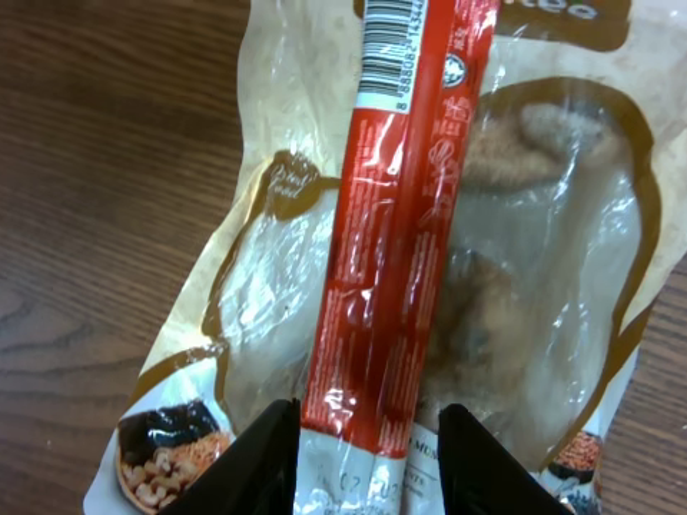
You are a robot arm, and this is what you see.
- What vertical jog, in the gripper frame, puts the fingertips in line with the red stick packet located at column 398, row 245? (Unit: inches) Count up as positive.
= 1.0
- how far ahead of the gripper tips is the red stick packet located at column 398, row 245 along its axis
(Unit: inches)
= 1.3
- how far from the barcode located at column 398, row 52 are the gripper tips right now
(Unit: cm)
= 8.6
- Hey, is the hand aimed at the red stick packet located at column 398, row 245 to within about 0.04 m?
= Yes.
